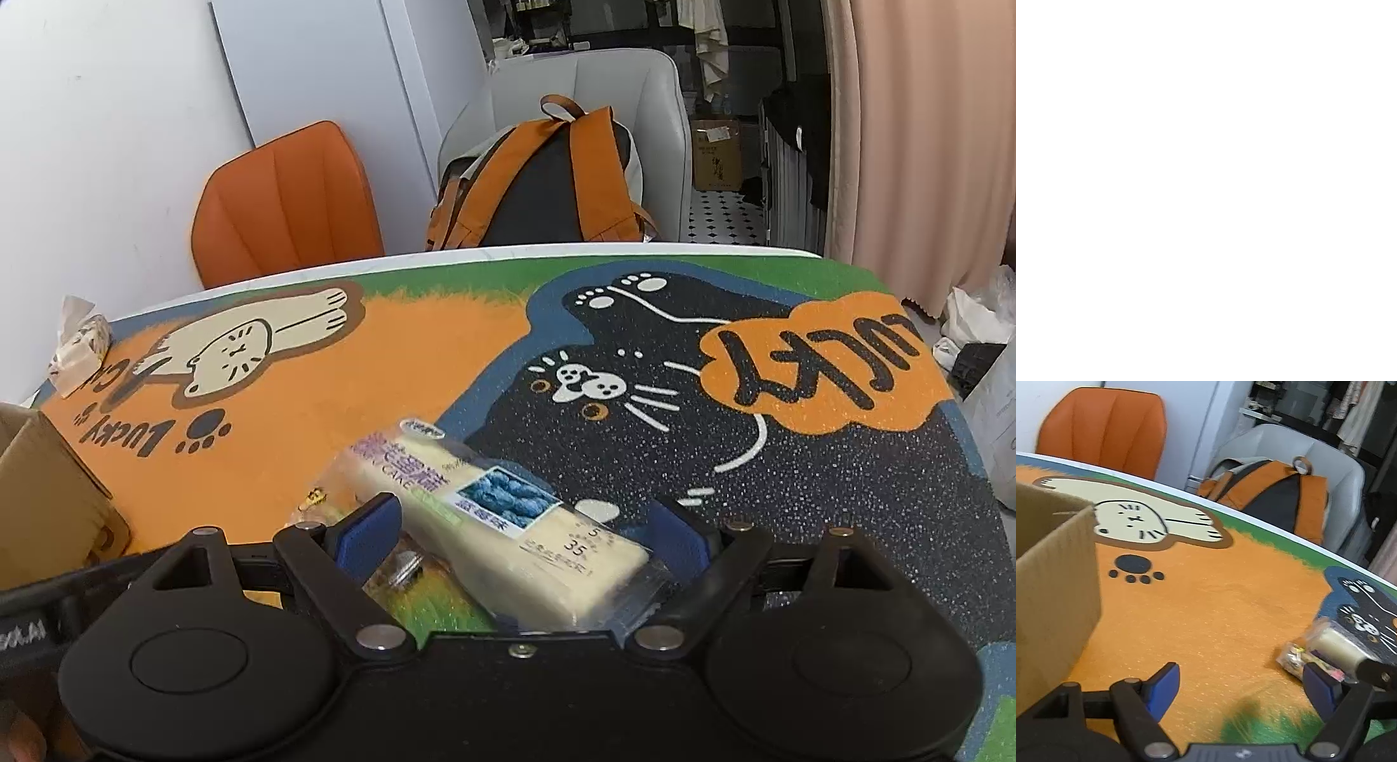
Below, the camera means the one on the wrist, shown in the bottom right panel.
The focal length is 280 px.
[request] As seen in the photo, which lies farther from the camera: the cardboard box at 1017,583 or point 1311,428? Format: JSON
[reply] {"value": "point 1311,428"}
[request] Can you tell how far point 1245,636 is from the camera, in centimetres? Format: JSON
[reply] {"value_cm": 23.2}
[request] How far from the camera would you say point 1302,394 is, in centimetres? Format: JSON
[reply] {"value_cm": 255.9}
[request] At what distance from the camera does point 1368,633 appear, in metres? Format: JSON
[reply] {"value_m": 0.280}
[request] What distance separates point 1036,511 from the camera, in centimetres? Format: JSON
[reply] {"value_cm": 14.3}
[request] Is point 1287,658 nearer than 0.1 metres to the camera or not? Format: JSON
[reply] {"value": false}
